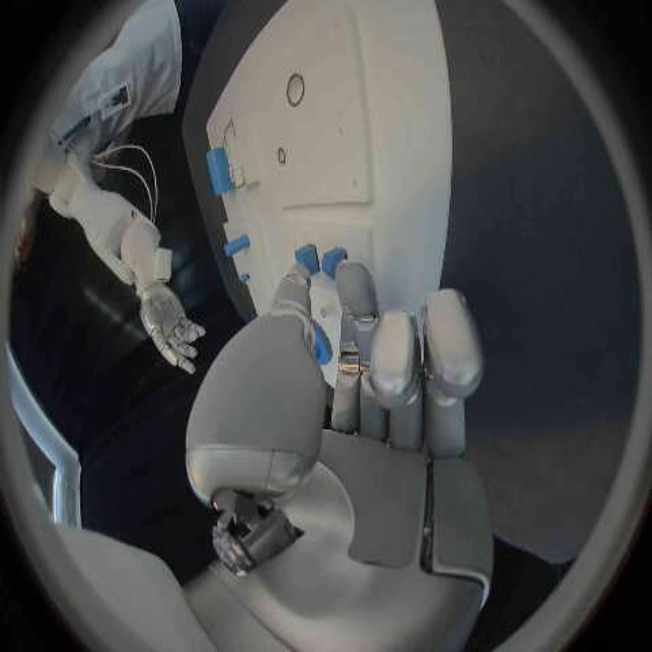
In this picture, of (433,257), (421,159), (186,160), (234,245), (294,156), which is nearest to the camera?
(421,159)

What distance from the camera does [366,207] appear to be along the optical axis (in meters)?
0.12

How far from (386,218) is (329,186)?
4.8 centimetres

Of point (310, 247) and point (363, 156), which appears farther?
point (310, 247)

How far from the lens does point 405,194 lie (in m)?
0.10

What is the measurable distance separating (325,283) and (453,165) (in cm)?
14.0

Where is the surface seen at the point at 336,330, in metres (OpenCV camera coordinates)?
(0.010, 0.004, 0.217)

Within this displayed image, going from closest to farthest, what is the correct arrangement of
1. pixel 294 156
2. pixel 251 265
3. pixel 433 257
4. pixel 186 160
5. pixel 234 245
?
pixel 433 257 → pixel 294 156 → pixel 234 245 → pixel 251 265 → pixel 186 160

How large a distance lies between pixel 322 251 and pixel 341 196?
0.05 m

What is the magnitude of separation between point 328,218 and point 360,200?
0.131 ft

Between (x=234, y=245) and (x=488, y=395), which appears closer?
(x=488, y=395)

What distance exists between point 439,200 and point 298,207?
0.13 metres

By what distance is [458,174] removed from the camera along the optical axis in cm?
7.4

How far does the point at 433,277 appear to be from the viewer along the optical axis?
0.11 m

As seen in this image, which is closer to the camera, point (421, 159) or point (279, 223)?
point (421, 159)

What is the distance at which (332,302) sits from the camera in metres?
0.20

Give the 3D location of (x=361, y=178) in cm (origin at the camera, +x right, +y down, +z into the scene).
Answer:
(2.3, -8.0, 10.8)

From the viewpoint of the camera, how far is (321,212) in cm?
15.1

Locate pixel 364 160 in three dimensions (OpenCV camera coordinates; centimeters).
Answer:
(2.5, -8.7, 10.1)

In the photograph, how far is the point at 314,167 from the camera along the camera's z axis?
127mm

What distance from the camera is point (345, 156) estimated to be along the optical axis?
0.11 metres

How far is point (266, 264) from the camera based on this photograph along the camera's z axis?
260mm

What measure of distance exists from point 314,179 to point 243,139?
0.400 feet
